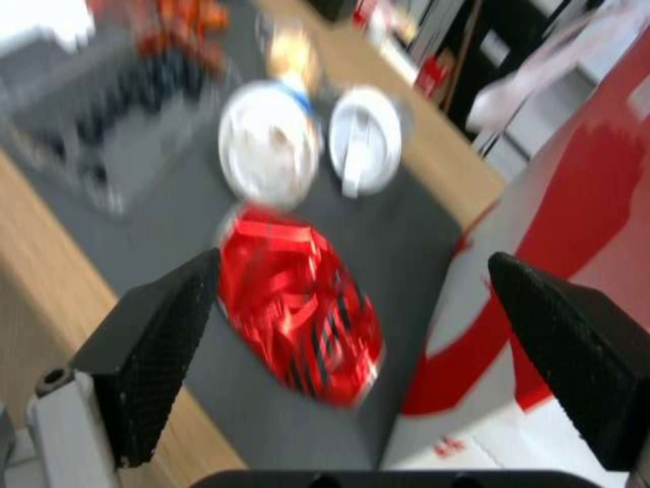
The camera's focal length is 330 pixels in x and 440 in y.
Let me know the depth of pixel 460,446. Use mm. ~188 mm
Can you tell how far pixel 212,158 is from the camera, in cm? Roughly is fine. ~34 cm
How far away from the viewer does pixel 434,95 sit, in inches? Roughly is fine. ~92 in
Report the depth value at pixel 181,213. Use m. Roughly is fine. ~0.29 m
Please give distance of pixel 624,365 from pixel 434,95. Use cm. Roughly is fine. ~250 cm
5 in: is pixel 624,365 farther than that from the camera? No
